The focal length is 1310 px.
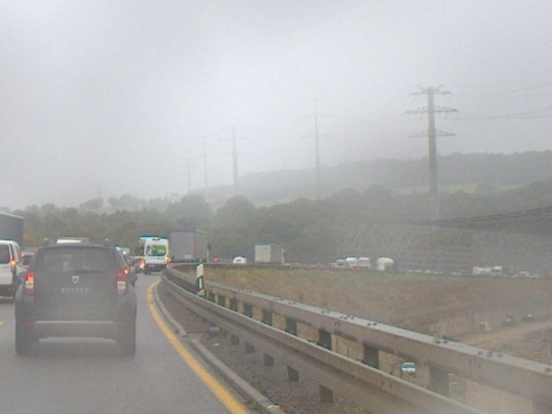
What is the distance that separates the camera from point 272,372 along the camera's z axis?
1571 centimetres

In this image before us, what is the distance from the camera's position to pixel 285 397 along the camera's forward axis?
12778 millimetres

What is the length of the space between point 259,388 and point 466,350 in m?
6.30

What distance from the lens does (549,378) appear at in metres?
6.78

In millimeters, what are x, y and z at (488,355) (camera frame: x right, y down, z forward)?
(1204, 818, 7743)

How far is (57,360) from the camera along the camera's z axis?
18.3 meters

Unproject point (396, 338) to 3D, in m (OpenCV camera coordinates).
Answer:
(0.87, 0.92, 9.80)

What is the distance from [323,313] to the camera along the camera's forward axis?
41.8 feet

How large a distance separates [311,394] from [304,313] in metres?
0.80

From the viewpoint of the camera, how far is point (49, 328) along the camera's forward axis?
18.4m

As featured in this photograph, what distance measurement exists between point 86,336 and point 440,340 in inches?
436

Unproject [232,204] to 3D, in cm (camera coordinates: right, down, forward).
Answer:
(-81, -6, 2458)

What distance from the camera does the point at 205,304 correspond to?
24535 millimetres

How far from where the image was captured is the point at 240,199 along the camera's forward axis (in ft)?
80.3

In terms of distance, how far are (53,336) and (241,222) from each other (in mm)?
6847

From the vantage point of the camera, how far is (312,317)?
13.1 metres

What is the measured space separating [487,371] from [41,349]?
1307 centimetres
